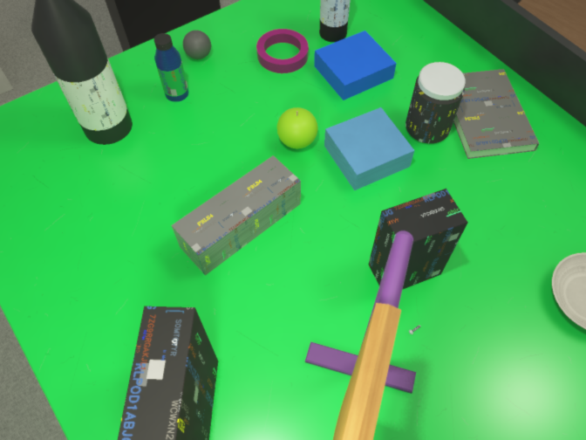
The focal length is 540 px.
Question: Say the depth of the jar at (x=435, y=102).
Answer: approximately 911 mm

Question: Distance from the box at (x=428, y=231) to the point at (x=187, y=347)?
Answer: approximately 342 mm

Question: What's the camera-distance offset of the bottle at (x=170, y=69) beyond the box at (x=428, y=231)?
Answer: approximately 277 mm

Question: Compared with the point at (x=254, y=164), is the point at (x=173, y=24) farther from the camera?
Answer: yes

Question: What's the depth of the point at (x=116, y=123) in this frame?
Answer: approximately 981 mm

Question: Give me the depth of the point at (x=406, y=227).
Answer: approximately 721 mm

